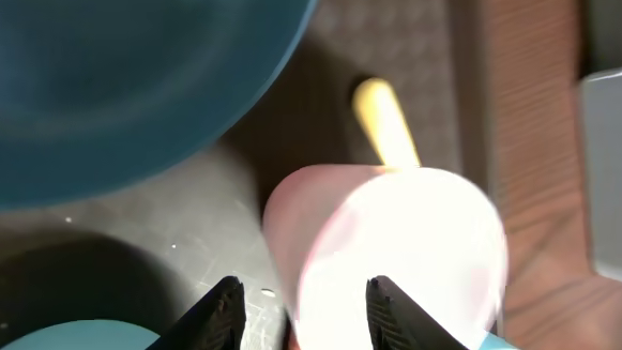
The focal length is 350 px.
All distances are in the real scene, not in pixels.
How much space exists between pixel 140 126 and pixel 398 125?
129 mm

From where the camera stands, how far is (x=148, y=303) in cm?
16.4

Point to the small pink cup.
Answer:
(396, 257)

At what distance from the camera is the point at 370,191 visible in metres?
0.10

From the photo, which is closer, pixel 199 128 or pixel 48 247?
pixel 199 128

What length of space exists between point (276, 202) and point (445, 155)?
0.11 meters

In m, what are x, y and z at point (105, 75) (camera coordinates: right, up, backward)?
(-0.086, 0.042, -0.142)

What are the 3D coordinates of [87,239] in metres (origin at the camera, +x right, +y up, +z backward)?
(-0.099, -0.028, -0.150)

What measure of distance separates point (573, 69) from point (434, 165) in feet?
0.43

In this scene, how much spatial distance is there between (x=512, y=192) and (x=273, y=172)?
171 millimetres

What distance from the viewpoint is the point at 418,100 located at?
200 millimetres

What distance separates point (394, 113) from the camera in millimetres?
190

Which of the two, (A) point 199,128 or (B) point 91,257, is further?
(B) point 91,257

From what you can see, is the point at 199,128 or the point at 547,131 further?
the point at 547,131

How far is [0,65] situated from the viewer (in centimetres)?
12.9

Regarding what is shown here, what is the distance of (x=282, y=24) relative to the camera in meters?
0.12

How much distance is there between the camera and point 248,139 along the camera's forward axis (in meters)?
0.17

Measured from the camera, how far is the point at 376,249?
0.356 ft
